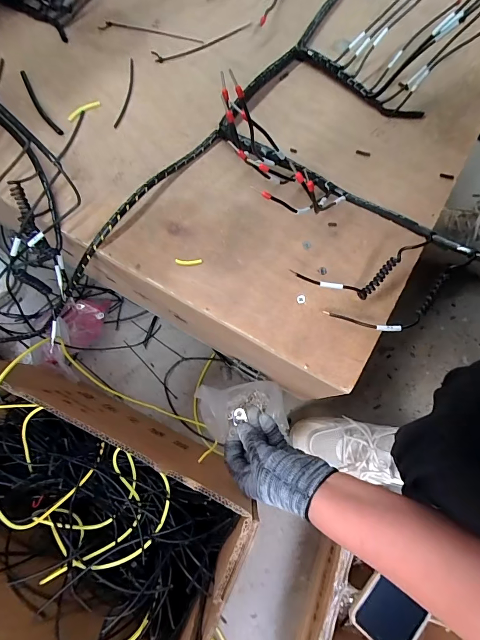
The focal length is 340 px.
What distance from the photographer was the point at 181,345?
2.072ft

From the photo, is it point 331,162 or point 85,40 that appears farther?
point 85,40

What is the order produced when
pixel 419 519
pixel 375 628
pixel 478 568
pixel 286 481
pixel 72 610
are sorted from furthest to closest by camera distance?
1. pixel 375 628
2. pixel 72 610
3. pixel 286 481
4. pixel 419 519
5. pixel 478 568

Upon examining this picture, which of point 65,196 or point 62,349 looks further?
point 62,349

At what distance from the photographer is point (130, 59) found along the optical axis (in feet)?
1.337

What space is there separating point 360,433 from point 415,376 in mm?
174

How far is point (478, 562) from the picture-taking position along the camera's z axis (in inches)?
10.15

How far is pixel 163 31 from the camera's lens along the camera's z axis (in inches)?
16.70

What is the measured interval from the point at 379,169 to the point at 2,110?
38.8 centimetres

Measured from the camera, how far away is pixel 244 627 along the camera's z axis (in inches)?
20.66

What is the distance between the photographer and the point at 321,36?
0.411 m

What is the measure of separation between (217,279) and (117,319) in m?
0.371

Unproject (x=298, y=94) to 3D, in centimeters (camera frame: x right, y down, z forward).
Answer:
(6.7, -25.9, 39.6)

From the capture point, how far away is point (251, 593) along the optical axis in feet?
1.747

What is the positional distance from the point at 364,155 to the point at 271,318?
0.689 feet

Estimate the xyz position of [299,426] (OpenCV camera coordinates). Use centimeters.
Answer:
(9.6, 17.2, 55.6)

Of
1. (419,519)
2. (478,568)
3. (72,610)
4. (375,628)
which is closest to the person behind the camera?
(478,568)

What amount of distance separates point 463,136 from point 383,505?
1.284 feet

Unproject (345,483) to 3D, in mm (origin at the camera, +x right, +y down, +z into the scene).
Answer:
(102, 160, 335)

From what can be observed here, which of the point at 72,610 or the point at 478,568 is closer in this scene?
the point at 478,568

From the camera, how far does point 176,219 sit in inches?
14.14

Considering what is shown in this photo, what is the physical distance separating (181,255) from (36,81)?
0.290 meters

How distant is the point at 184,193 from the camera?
36.9 cm
